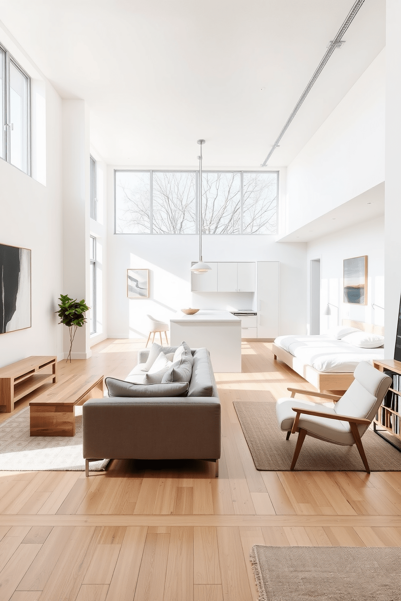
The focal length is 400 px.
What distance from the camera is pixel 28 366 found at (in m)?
4.99

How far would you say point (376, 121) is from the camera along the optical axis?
512cm

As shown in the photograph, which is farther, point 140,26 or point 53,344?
point 53,344

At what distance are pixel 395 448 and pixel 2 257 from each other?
473 centimetres

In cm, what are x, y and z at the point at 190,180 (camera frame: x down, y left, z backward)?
(-311, 27, -1049)

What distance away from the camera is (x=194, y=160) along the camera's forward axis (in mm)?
9961

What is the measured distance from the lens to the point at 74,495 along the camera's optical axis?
8.85 ft

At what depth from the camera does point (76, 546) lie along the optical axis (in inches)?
84.4

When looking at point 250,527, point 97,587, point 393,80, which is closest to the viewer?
point 97,587

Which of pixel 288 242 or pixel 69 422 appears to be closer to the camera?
pixel 69 422

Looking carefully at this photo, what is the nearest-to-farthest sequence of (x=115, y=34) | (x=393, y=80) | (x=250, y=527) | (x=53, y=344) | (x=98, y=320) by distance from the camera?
1. (x=250, y=527)
2. (x=393, y=80)
3. (x=115, y=34)
4. (x=53, y=344)
5. (x=98, y=320)

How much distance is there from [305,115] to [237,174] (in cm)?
349

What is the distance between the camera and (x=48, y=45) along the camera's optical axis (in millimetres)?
5297

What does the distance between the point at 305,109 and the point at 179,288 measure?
513cm

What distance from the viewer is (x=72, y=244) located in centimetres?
722

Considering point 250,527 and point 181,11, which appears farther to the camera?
point 181,11

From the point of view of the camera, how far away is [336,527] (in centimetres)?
233

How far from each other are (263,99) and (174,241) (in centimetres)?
444

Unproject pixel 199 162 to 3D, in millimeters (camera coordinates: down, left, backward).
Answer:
(-3458, 25, -10109)

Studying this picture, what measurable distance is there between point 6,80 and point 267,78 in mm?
3644

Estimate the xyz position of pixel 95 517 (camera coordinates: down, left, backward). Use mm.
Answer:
(1302, 630, -2430)

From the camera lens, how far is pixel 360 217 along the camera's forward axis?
6742mm

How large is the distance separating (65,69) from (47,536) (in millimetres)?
6053
